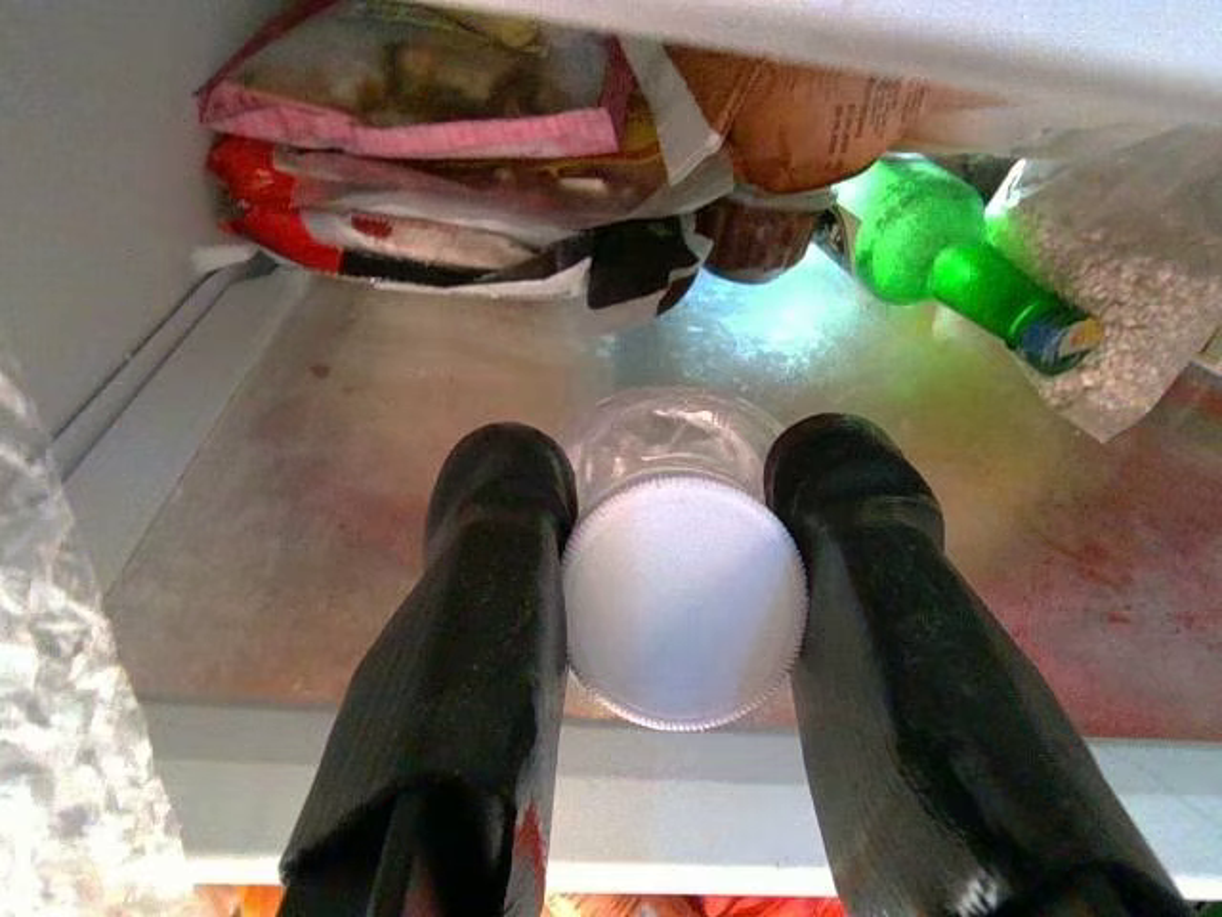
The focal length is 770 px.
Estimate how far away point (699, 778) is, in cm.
17.0
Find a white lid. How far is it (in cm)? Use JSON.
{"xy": [682, 600], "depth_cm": 8.4}
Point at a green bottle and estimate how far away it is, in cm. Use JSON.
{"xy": [946, 260], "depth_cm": 35.4}
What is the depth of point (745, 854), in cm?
15.8
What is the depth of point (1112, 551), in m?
0.26
